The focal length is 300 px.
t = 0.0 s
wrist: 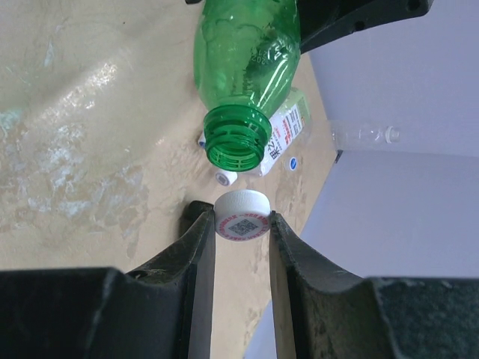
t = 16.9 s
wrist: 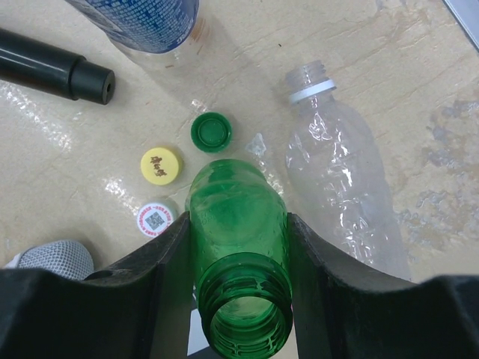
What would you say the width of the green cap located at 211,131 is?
0.031 m
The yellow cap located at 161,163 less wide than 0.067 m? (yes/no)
yes
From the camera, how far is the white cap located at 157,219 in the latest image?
0.230 m
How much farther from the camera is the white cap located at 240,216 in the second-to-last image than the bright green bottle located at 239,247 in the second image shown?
0.029 m
